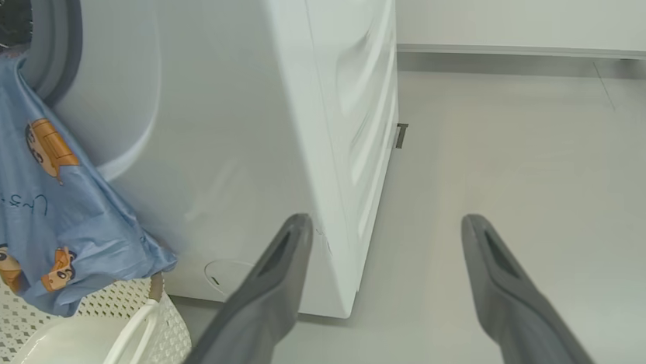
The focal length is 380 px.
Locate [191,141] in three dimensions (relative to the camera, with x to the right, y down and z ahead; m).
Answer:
(-0.103, -0.031, 0.316)

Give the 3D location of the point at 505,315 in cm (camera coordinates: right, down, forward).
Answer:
(4.1, 3.0, 7.8)

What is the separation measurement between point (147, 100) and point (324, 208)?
0.16m

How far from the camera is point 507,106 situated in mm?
840

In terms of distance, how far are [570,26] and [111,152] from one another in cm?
90.1

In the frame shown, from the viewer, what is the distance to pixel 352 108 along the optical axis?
427 millimetres

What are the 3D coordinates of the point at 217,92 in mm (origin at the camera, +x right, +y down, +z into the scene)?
(-72, -61, 278)

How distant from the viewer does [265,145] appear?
0.30 metres

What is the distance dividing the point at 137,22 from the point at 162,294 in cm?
26.4

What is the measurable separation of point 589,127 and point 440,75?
15.54 inches

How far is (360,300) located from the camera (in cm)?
52.4

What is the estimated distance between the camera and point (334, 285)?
42.0 cm

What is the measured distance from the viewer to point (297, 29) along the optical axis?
0.27m

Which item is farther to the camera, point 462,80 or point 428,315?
point 462,80

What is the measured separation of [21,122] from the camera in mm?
351

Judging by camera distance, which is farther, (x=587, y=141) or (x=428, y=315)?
(x=587, y=141)

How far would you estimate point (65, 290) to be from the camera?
14.39 inches

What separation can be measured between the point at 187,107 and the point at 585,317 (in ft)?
1.70

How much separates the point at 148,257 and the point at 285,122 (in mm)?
207

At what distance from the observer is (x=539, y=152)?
0.70 m

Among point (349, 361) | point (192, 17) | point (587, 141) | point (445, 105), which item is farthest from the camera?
point (445, 105)

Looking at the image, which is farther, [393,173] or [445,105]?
[445,105]

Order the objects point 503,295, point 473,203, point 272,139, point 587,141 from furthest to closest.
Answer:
point 587,141
point 473,203
point 272,139
point 503,295
